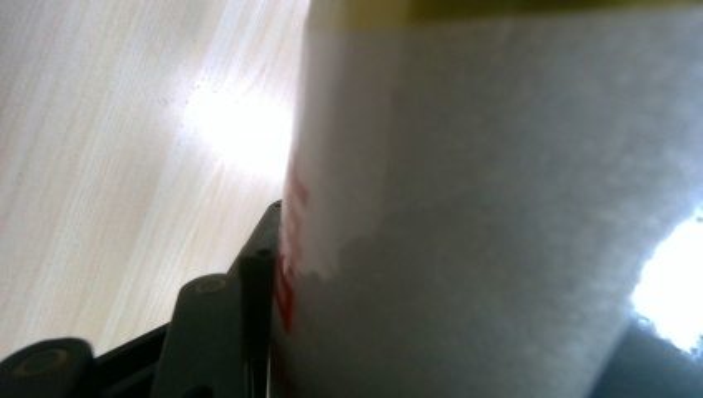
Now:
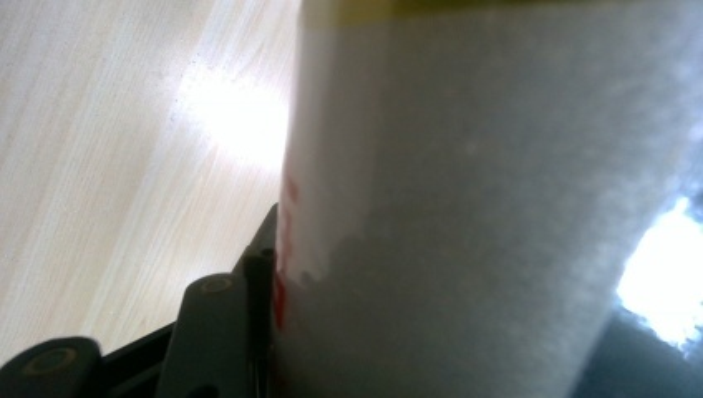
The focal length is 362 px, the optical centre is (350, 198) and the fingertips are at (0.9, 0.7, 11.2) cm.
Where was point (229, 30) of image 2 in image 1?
[232, 53]
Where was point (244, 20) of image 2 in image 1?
[246, 43]
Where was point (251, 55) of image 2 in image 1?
[254, 76]
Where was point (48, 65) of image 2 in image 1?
[56, 102]
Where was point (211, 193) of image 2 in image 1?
[219, 213]
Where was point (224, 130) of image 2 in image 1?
[231, 148]
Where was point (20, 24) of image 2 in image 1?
[29, 65]
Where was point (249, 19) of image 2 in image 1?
[251, 41]
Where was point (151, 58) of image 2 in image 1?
[157, 87]
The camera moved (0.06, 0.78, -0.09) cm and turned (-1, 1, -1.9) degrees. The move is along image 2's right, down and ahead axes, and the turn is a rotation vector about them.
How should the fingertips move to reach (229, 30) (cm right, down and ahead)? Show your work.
Match in image 1: (232, 53)
Lens distortion: small
Without the rotation = (232, 53) rotated by (1, -1, 1.9) degrees = (229, 41)
Parallax in y = 41 - 30 = 11 px
Pixels from centre = 41 - 198 = -157 px
Depth = (focal length * move down - pixels from centre * move ahead) / parallax = (362 * 0.78 - (-157) * (-0.09)) / 11 = (282.36 - 14.13) / 11 = 268.23 / 11 = 24.4 cm
Right of the camera = (x - centre x) * depth / focal length = (229 - 350) * 24.4 / 362 = -8.2 cm
Down from the camera = (y - centre y) * depth / focal length = (30 - 198) * 24.4 / 362 = -11.3 cm
From the fingertips = (right, down, depth) - fingertips = (-8.2, -11.3, 24.4) - (0.9, 0.7, 11.2) = (-9.1, -12.0, 13.2) cm
If I closed now, would that point be between the fingertips? no
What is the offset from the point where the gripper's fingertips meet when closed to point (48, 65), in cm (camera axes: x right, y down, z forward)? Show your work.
Match in image 1: (56, 102)
Lens distortion: small
Without the rotation = (56, 102) rotated by (1, -1, 1.9) degrees = (47, 84)
Parallax in y = 84 - 65 = 19 px
Pixels from centre = 84 - 198 = -114 px
Depth = (focal length * move down - pixels from centre * move ahead) / parallax = (362 * 0.78 - (-114) * (-0.09)) / 19 = (282.36 - 10.26) / 19 = 272.1 / 19 = 14.3 cm
Right of the camera: about -12.1 cm
Down from the camera: about -5.3 cm
From the fingertips = (right, down, depth) - fingertips = (-12.1, -5.3, 14.3) - (0.9, 0.7, 11.2) = (-13.0, -6.0, 3.1) cm
If I closed now, would that point be between the fingertips? no
